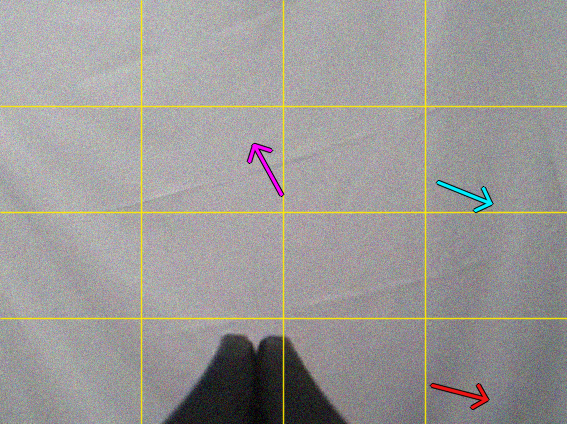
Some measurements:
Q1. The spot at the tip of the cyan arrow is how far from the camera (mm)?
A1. Around 1030 millimetres.

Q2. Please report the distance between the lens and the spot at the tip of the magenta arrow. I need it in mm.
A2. It's roughly 1089 millimetres from the lens.

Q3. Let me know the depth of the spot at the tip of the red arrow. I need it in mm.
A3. I'd say 1070 millimetres.

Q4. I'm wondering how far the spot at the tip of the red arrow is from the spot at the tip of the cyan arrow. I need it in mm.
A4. The distance is about 326 millimetres.

